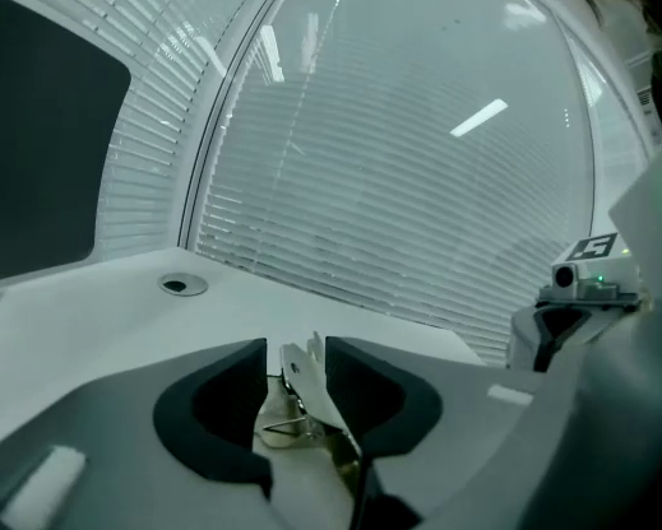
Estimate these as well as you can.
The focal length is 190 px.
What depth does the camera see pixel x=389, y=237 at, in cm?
Close to 41.0 centimetres.
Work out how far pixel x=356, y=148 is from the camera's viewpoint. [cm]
I'd say 37.0 centimetres.
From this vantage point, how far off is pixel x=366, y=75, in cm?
33.0 centimetres or so.
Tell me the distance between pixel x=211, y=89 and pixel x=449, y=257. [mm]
About 670 millimetres, straight-line.
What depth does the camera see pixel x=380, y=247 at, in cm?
About 41.4 centimetres from the camera.
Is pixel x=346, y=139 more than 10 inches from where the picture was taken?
Yep
